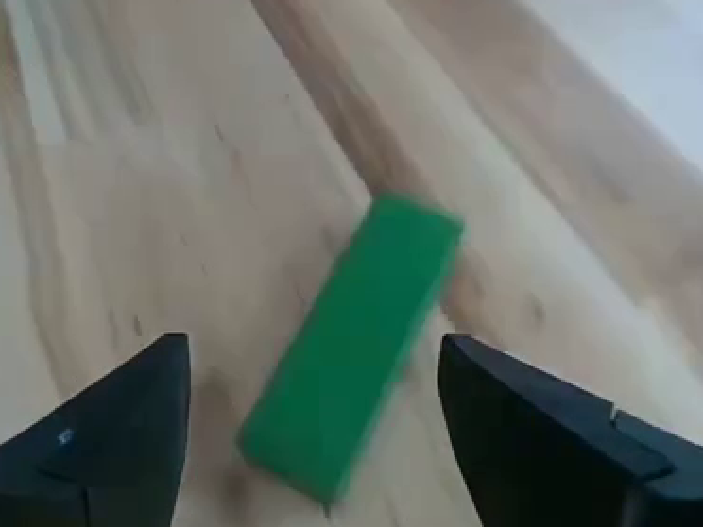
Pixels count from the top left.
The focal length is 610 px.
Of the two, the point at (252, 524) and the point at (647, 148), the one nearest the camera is the point at (252, 524).
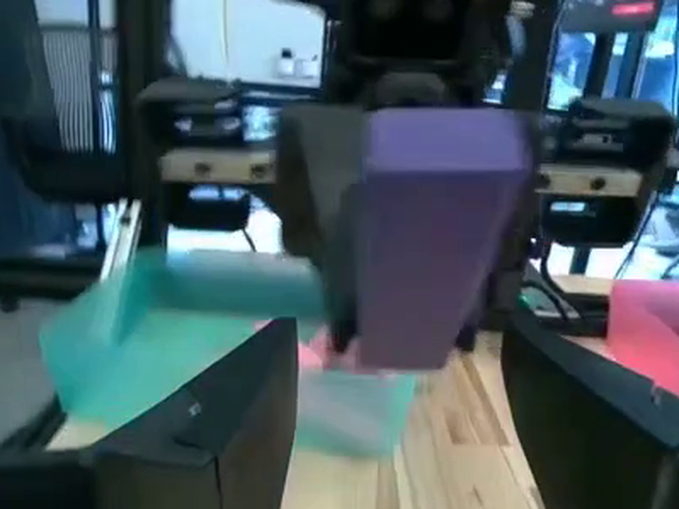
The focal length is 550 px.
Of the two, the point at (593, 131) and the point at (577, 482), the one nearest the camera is the point at (577, 482).
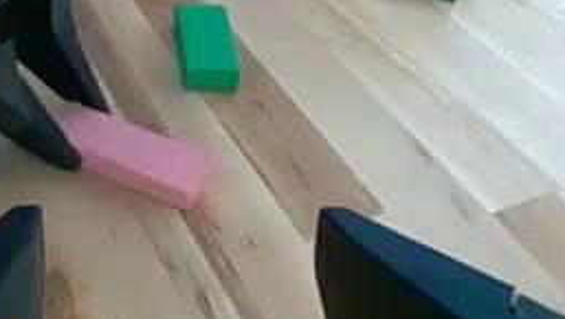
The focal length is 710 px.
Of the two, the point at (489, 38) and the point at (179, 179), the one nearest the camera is the point at (179, 179).
